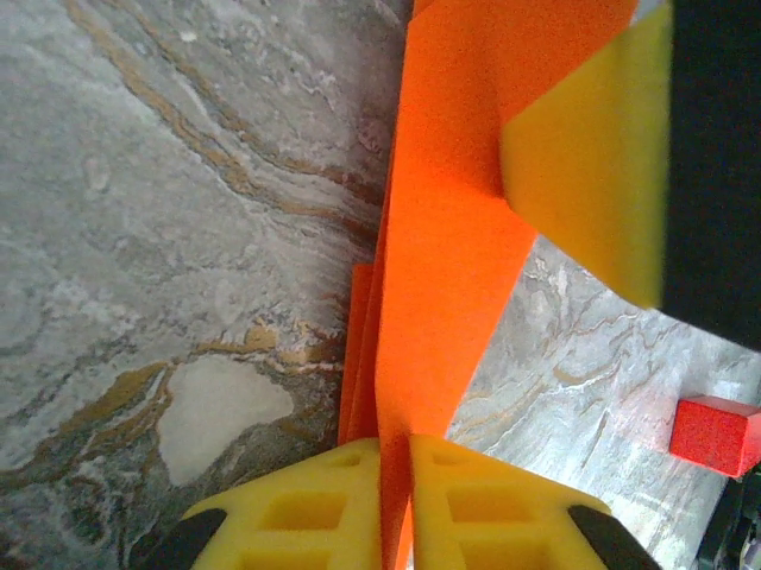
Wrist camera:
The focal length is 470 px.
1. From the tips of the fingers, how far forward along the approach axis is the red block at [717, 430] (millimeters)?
106
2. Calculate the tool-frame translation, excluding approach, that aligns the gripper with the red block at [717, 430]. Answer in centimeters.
15.9 to the right / 8.9 down
